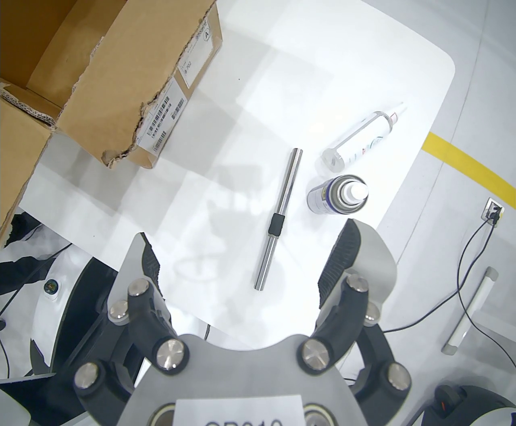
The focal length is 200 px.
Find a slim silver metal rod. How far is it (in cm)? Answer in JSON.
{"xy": [284, 201], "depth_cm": 30.3}
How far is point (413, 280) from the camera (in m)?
0.87
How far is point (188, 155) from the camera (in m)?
0.31
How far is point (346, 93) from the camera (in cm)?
29.8
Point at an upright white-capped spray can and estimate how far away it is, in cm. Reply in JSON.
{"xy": [338, 196], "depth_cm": 21.1}
